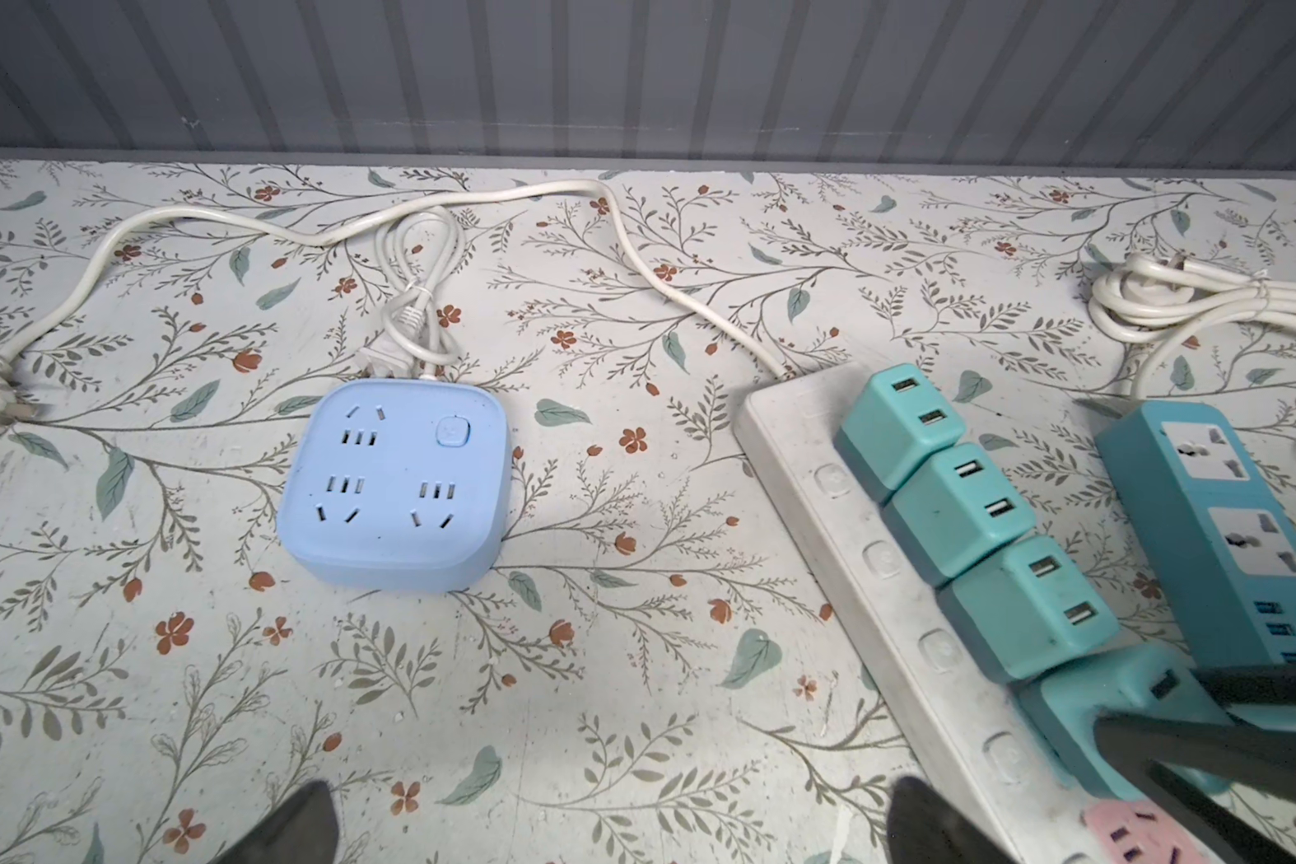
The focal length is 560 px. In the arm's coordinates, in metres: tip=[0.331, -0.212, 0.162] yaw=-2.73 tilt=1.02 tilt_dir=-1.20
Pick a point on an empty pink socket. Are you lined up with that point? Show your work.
Empty pink socket: pixel (1141, 847)
Going straight down, the gripper lands at: (582, 840)
Offset right in the image ≈ 0.207 m
Offset up in the image ≈ -0.005 m
Image right, in the arm's axes = (cos(yaw), sin(yaw)) = (cos(-2.73), sin(-2.73)) = (-0.916, -0.400)
Image up, in the arm's axes = (-sin(yaw), cos(yaw)) = (0.400, -0.916)
Move = offset right × image right + offset up × image up = 0.207 × (-0.916, -0.400) + (-0.005) × (0.400, -0.916) = (-0.192, -0.078) m
New position = tip + move = (0.331, -0.212) + (-0.192, -0.078) = (0.139, -0.290) m
Length of the move = √((-0.192)² + (-0.078)²) = 0.207 m
Lined up (within 0.02 m)? 0.207 ≥ 0.02, so no
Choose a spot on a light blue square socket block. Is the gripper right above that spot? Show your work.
Light blue square socket block: pixel (393, 488)
Going straight down, the gripper lands at: (582, 840)
Offset right in the image ≈ -0.090 m
Offset up in the image ≈ 0.132 m
Image right, in the arm's axes = (cos(yaw), sin(yaw)) = (cos(-2.73), sin(-2.73)) = (-0.916, -0.400)
Image up, in the arm's axes = (-sin(yaw), cos(yaw)) = (0.400, -0.916)
Move = offset right × image right + offset up × image up = -0.090 × (-0.916, -0.400) + 0.132 × (0.400, -0.916) = (0.135, -0.085) m
New position = tip + move = (0.331, -0.212) + (0.135, -0.085) = (0.466, -0.297) m
Length of the move = √(0.135² + (-0.085)²) = 0.160 m
Lined up (within 0.02 m)? 0.160 ≥ 0.02, so no
